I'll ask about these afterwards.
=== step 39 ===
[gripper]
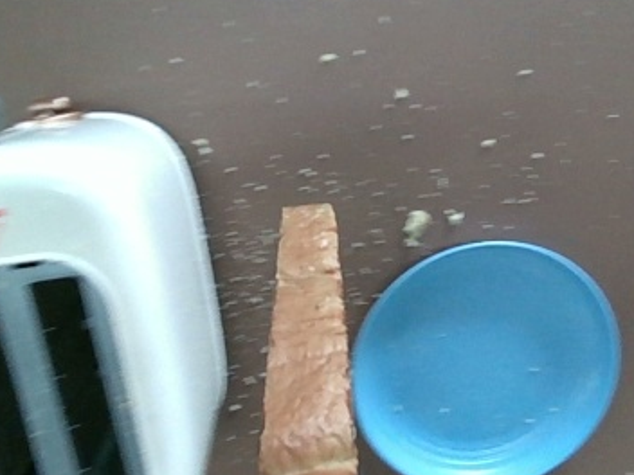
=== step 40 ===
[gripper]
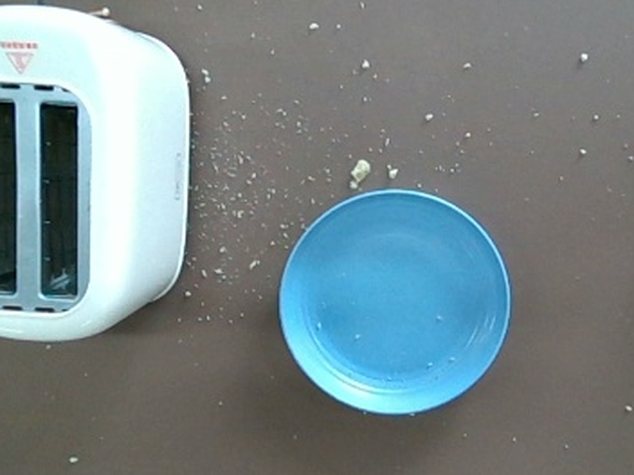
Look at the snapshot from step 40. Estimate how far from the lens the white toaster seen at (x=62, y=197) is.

It's 48.2 centimeters away.

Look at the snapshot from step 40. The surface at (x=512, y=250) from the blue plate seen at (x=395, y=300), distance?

I'd say 11.2 centimeters.

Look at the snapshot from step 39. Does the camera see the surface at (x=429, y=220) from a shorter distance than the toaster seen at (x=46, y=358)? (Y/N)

N

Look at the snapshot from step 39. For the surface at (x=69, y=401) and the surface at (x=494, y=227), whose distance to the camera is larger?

I'd go with the surface at (x=494, y=227).

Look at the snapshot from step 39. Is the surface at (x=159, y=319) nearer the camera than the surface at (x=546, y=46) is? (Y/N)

Y

